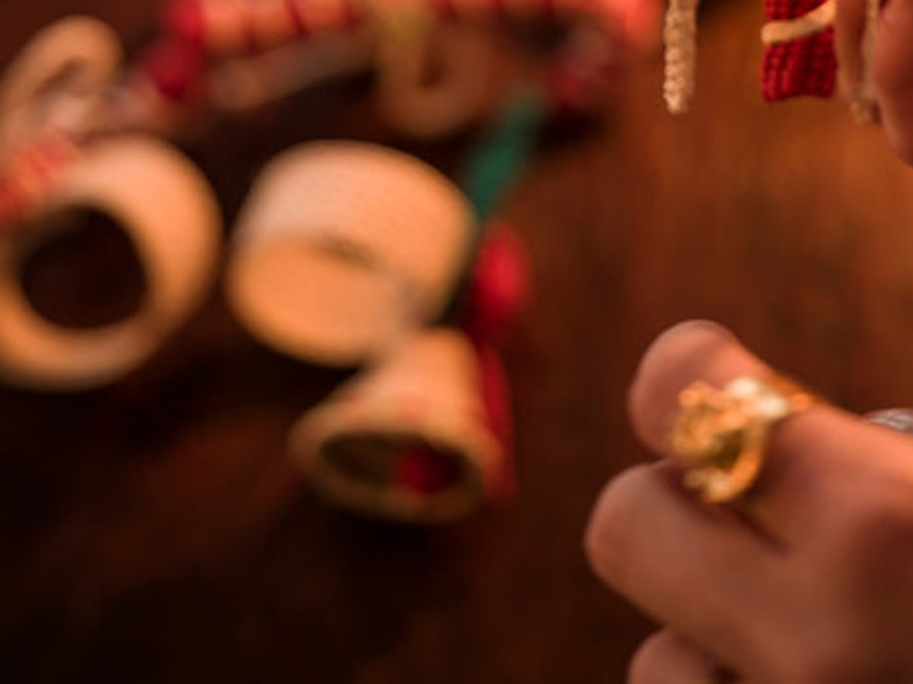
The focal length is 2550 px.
depth from camera for the gold ring at (730,432)
Answer in meters. No need to be exact. Number only. 0.43
